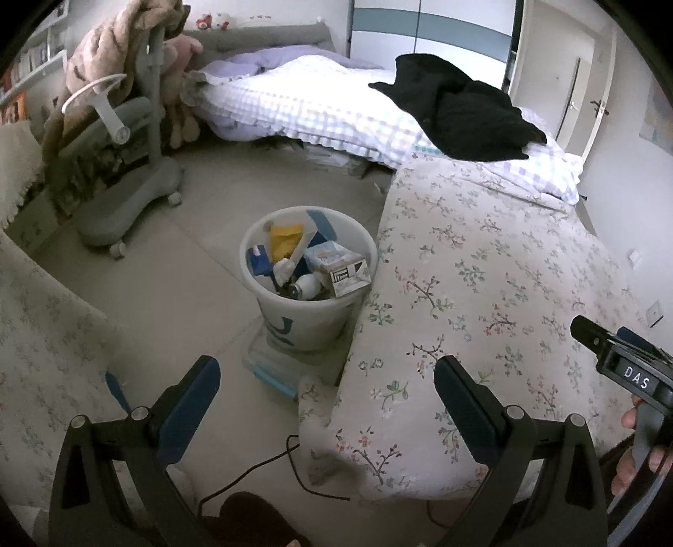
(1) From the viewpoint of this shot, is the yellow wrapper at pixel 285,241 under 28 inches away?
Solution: yes
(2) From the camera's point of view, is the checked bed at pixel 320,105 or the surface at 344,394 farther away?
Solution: The checked bed at pixel 320,105 is the farther one.
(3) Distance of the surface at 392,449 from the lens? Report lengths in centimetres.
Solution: Roughly 18.0 centimetres from the viewpoint.
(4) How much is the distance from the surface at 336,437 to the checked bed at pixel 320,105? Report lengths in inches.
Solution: Around 32.9 inches.
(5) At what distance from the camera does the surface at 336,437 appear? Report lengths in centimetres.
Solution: Somewhere near 19.4 centimetres.
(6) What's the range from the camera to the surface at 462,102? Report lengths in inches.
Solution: Estimated at 18.6 inches.
